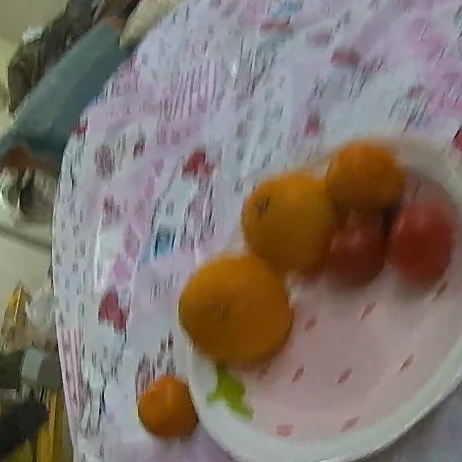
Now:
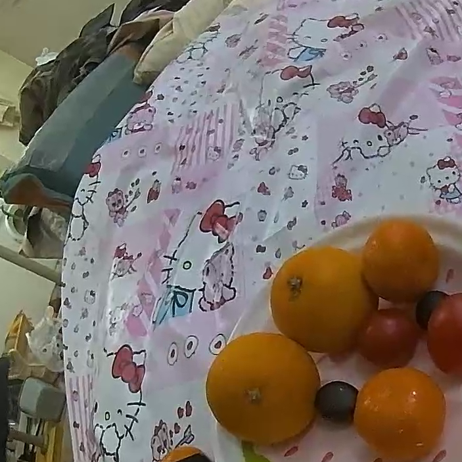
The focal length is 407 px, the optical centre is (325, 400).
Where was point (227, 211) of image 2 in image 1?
[208, 157]
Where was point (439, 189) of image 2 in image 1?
[407, 118]
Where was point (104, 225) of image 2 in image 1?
[91, 181]
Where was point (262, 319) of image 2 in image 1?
[236, 247]
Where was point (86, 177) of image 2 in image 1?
[73, 138]
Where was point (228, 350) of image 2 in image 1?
[198, 274]
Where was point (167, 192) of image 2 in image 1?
[152, 145]
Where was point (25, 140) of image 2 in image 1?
[13, 112]
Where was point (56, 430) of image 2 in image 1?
[57, 398]
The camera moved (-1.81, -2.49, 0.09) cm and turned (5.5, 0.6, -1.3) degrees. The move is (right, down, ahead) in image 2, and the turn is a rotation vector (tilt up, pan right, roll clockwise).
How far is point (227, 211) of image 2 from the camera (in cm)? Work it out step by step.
In image 1: (208, 157)
Lens distortion: too large to triangulate
Estimated depth ≈ 34.2 cm
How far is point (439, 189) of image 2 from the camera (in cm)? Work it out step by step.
In image 1: (407, 118)
Lens distortion: too large to triangulate
Estimated depth ≈ 22.5 cm
